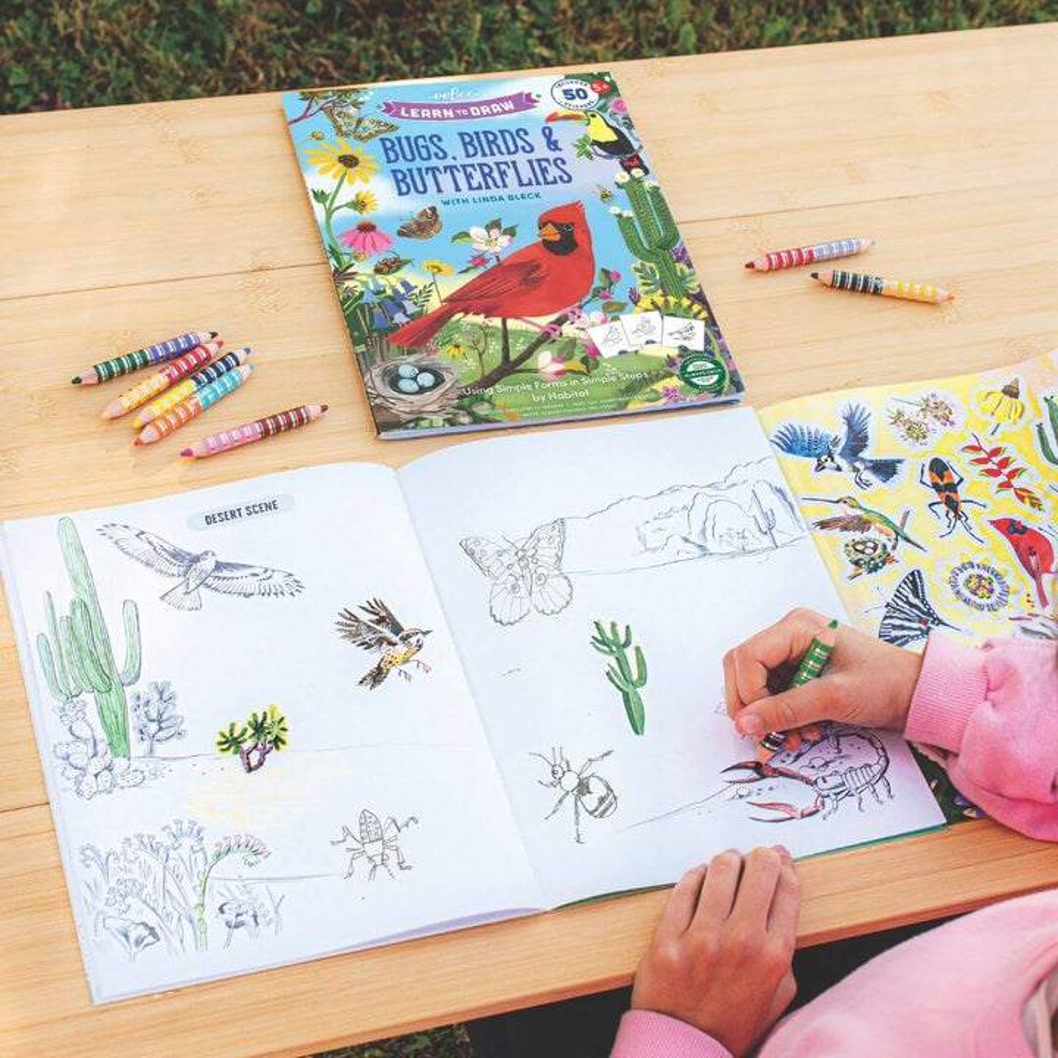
**Judging by the image, how wide do you think the rainbow striped pencil near column 143, row 357 is in cm? Roughly is fine.**
1 centimetre

**how far away is the right book page near column 638, row 648 from the camera in this shot
(in cm) Roughly is fine.**
108 centimetres

**how long the rainbow striped pencil near column 143, row 357 is in cm? Roughly is fine.**
9 centimetres

**Set the gripper width for the right book page near column 638, row 648: how wide is it in cm? Roughly is fine.**
21 centimetres

**how far away is the rainbow striped pencil near column 143, row 357 from the camera in this shot
(in cm) Roughly is fine.**
114 centimetres

